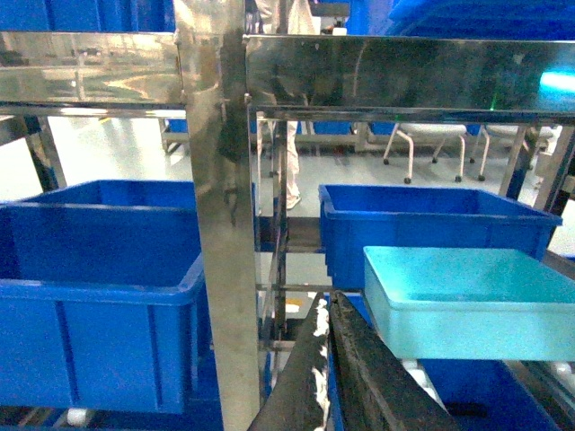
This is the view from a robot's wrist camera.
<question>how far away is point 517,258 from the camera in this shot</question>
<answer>The camera is 0.720 metres from point 517,258.</answer>
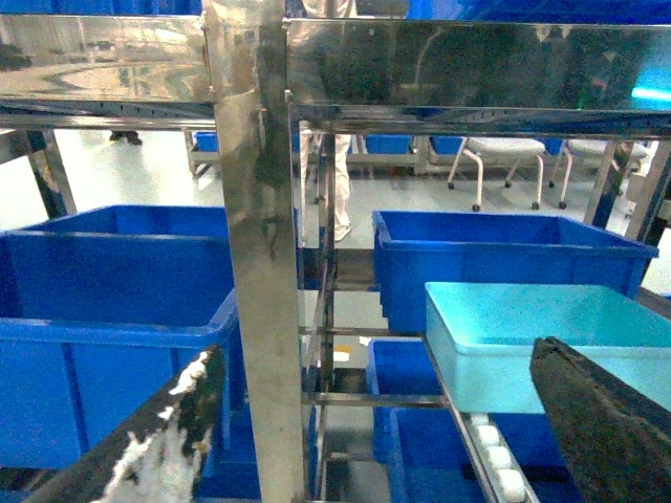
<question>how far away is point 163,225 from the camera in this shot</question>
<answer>The camera is 1.026 metres from point 163,225.</answer>
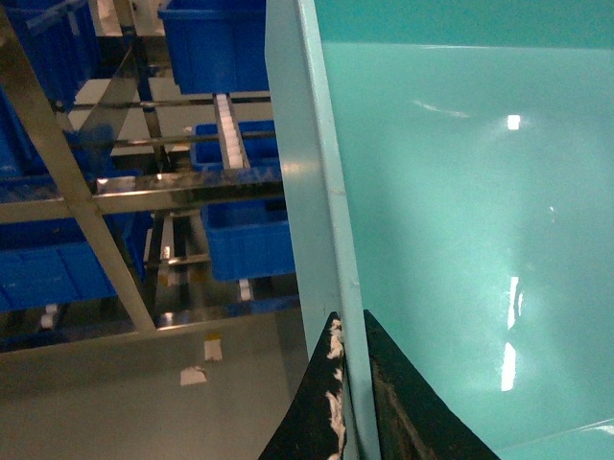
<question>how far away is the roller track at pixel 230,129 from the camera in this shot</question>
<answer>The camera is 0.722 metres from the roller track at pixel 230,129.</answer>
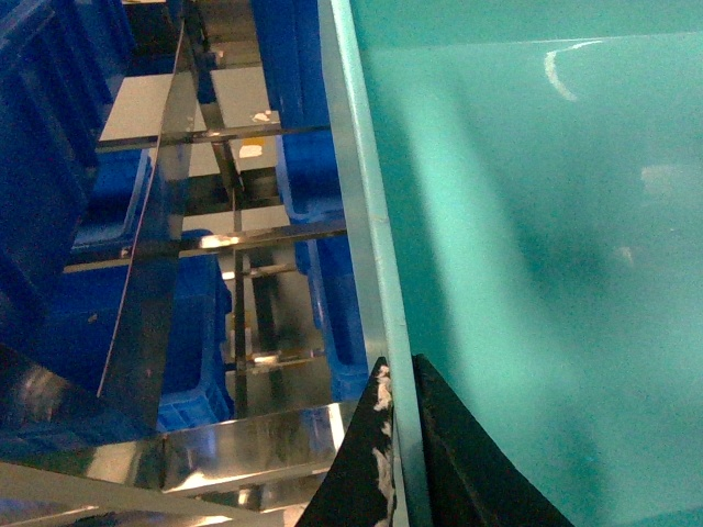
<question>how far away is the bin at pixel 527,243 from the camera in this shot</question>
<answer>The camera is 0.194 metres from the bin at pixel 527,243.</answer>
